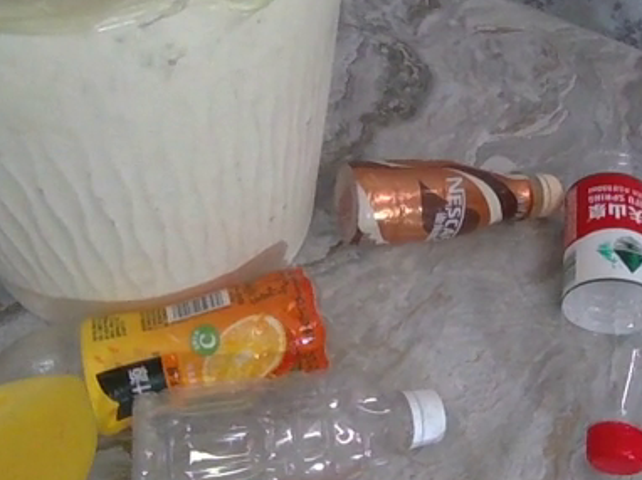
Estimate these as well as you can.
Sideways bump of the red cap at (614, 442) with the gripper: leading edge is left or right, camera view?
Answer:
right
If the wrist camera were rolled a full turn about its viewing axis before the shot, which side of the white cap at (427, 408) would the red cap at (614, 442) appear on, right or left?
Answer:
right
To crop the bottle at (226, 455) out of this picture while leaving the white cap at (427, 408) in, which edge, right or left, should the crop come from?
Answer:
left
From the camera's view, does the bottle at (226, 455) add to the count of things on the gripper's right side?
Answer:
no
